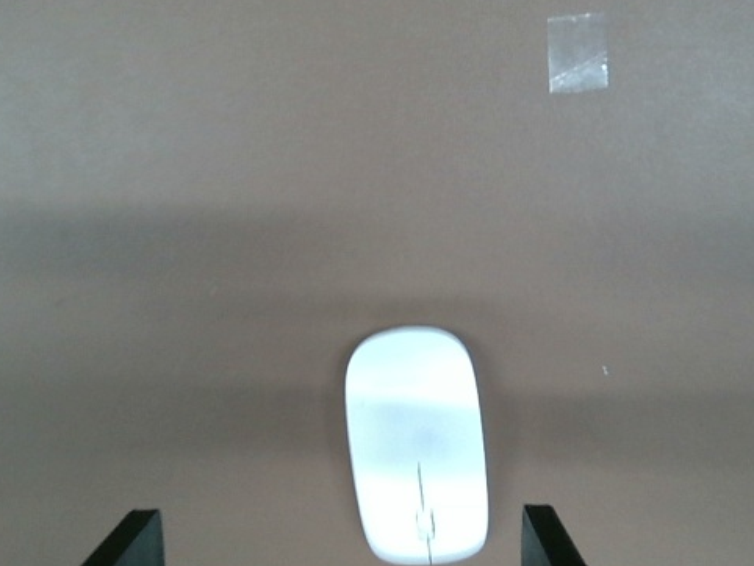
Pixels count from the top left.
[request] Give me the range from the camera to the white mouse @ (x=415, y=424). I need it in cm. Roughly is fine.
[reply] 27 cm
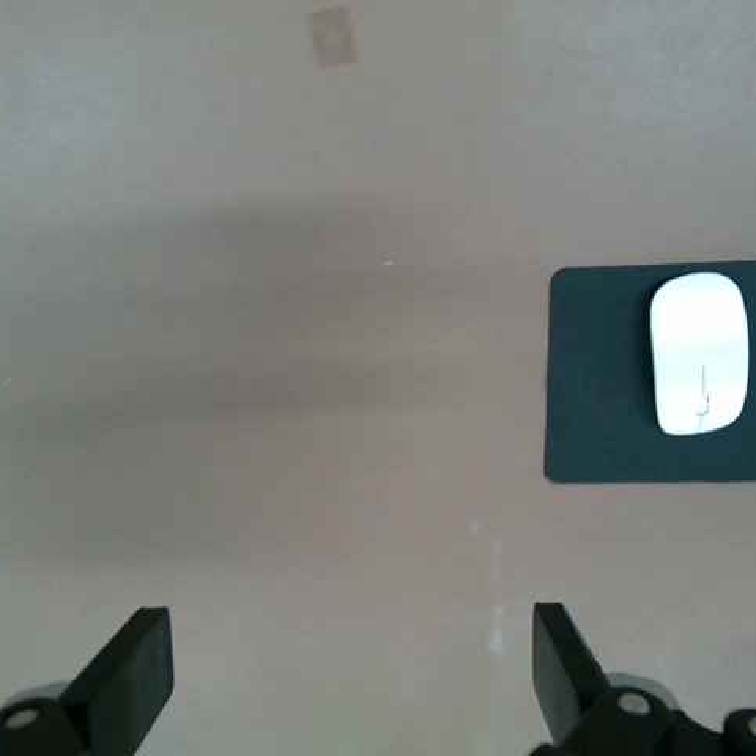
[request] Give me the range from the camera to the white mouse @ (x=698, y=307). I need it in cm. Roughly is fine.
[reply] 38 cm
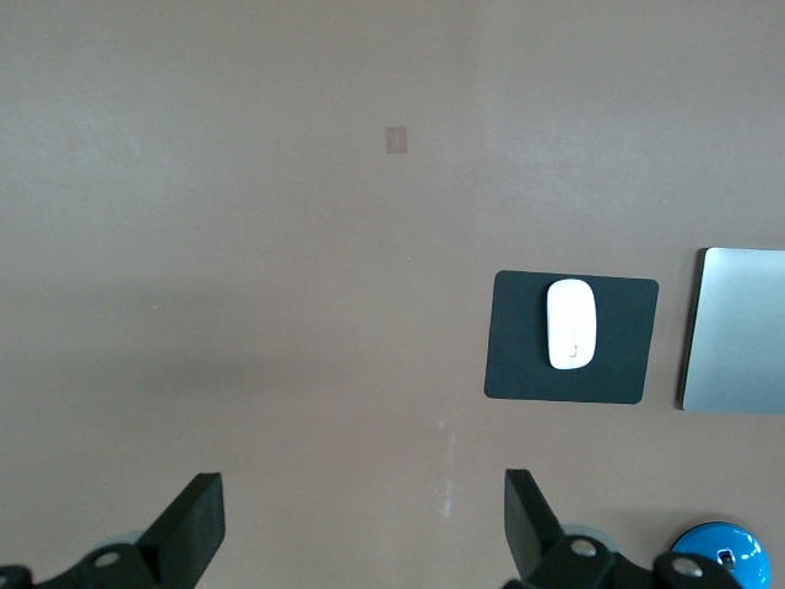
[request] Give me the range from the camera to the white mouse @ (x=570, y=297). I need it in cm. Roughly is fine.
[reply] 56 cm
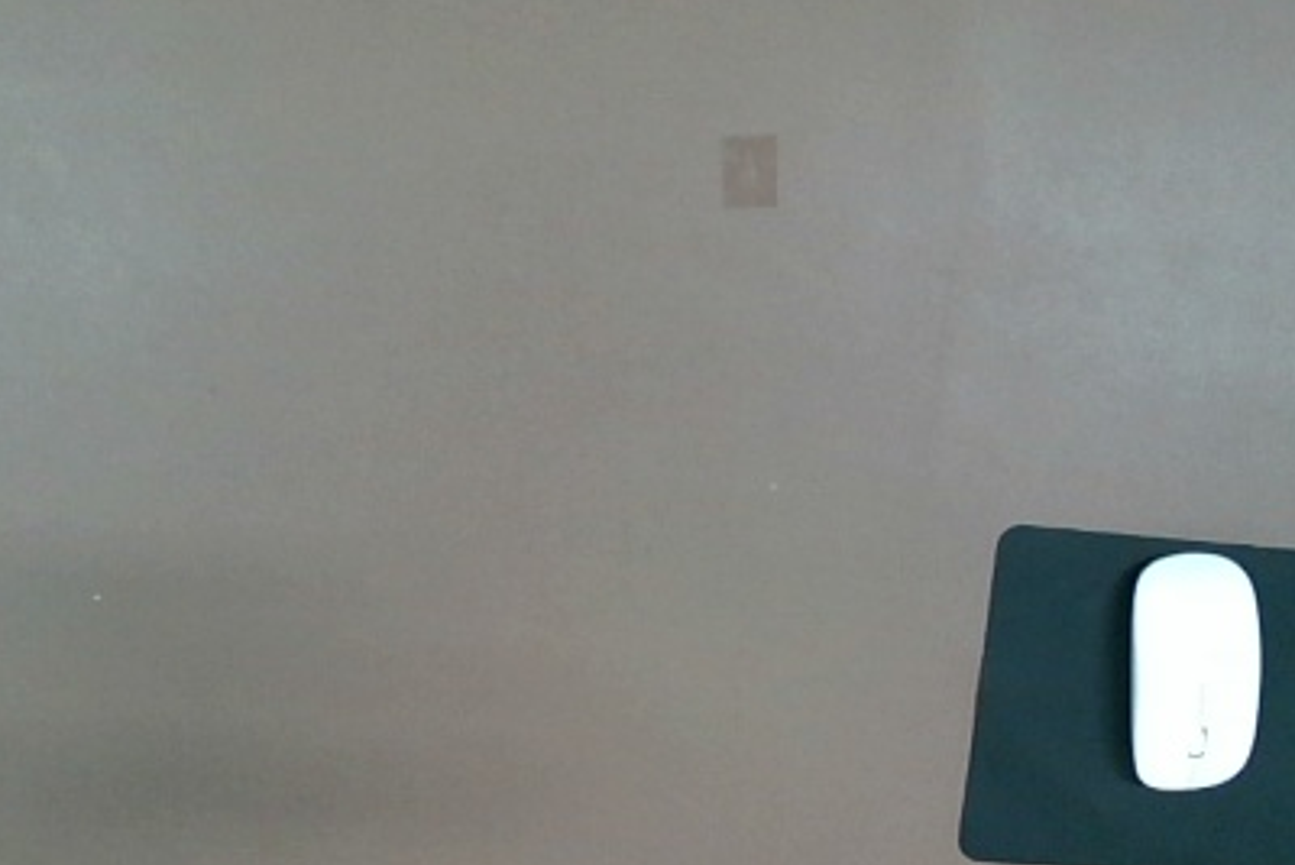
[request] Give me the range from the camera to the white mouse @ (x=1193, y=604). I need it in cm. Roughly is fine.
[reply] 56 cm
